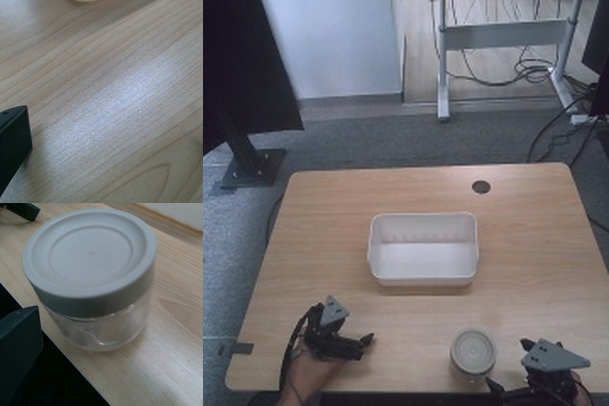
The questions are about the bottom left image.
- What distance separates the jar @ x=90, y=279 from the camera?
- Around 10 cm.
- For my lab report, what is the width of the jar @ x=90, y=279?
- 7 cm
- What's the physical length of the jar @ x=90, y=279?
- 10 cm or so.
